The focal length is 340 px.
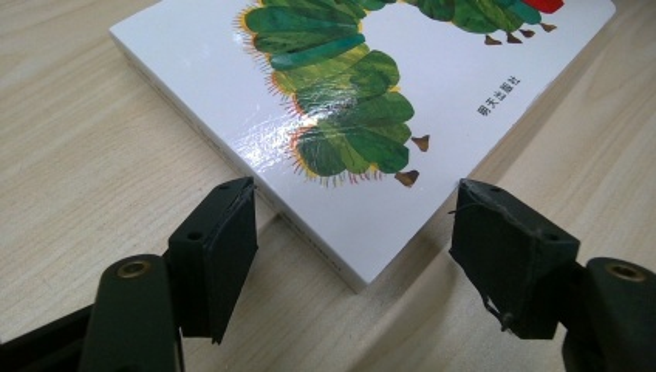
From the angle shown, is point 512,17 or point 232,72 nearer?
point 232,72

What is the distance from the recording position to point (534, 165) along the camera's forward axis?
0.416 ft

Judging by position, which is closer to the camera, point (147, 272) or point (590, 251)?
point (147, 272)

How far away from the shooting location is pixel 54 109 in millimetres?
125

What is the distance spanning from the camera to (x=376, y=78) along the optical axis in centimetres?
11.0

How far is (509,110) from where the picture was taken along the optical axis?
0.367ft

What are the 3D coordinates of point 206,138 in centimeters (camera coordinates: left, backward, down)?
(4.1, -11.4, -1.6)

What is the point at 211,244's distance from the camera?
0.211ft

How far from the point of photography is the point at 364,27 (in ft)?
0.41

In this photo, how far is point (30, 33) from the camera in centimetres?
14.1

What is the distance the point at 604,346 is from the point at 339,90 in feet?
0.28

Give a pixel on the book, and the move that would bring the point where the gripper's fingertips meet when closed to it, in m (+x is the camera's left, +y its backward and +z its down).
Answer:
[401,86], offset (-0.015, 0.003, -0.040)

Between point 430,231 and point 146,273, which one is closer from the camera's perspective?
point 146,273

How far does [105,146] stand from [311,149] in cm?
7.9

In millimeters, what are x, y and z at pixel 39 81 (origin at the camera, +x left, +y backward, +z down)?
(113, -130, -41)

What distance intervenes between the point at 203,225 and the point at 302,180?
0.03 meters

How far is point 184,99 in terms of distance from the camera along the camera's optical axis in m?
0.10
